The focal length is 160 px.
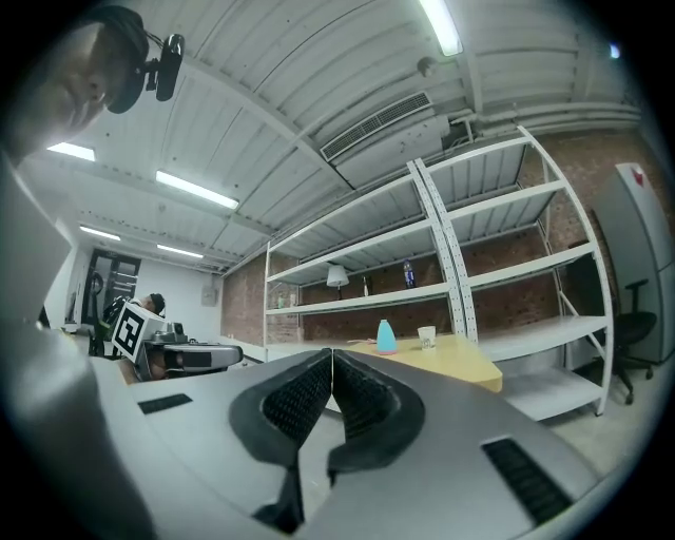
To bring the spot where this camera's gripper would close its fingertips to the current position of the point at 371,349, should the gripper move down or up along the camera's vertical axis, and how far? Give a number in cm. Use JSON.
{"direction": "down", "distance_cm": 33.5}

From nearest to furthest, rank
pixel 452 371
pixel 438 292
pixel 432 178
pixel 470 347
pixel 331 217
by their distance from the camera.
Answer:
1. pixel 452 371
2. pixel 470 347
3. pixel 438 292
4. pixel 432 178
5. pixel 331 217

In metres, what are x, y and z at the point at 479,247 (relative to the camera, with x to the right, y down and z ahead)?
(1.335, -0.214, 1.164)

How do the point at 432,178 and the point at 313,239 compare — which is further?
the point at 313,239

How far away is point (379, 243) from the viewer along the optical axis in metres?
1.12

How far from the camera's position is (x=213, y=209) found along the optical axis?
2326mm

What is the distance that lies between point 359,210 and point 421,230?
62.8cm

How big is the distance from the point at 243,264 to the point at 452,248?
4.58 meters

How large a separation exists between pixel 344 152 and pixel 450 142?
1.25 metres

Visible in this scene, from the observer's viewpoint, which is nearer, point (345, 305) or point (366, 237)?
point (345, 305)

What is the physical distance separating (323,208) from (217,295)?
16.625ft

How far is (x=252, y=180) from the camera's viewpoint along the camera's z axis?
204.5 cm

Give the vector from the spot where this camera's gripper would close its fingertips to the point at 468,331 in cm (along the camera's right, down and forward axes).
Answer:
(71.7, 27.1, 55.9)

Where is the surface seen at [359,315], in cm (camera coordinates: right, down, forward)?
(28.2, 52.3, 178.2)

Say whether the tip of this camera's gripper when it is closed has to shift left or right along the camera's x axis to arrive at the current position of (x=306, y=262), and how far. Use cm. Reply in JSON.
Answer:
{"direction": "left", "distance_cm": 44.8}

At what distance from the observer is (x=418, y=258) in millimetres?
1511

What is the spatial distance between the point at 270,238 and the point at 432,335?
3472 millimetres

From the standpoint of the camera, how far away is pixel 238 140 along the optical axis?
1405 mm

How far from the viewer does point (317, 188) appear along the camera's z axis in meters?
2.36

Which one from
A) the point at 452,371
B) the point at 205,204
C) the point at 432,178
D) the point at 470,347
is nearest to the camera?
the point at 452,371

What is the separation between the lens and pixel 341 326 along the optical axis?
1.90 m

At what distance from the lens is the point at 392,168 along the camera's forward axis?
169.4 cm

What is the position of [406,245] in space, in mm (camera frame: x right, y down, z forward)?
(610, -214, 1274)

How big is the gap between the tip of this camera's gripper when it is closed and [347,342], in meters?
1.69

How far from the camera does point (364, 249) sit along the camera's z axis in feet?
4.33

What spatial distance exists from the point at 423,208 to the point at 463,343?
51.81 inches

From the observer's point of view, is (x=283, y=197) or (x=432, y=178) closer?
(x=432, y=178)
